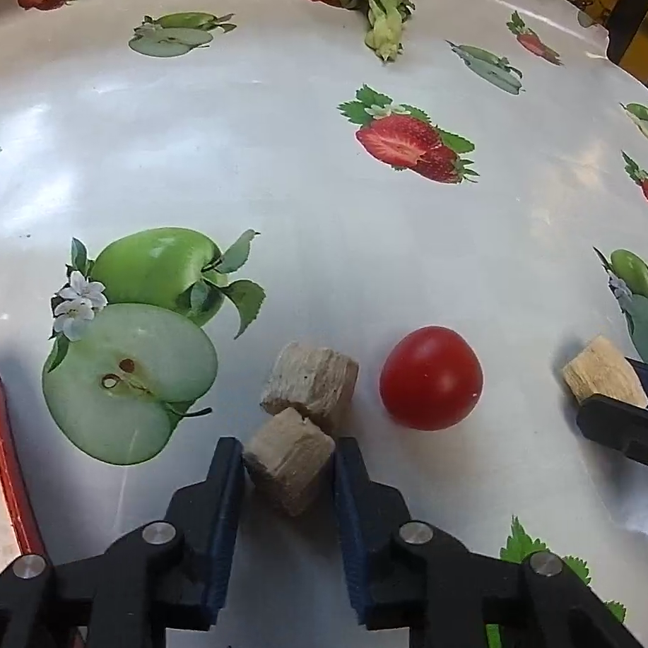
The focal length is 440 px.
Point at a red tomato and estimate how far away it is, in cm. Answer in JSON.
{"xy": [431, 381], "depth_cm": 12.2}
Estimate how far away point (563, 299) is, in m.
0.181
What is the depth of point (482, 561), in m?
0.072
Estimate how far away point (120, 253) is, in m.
0.161
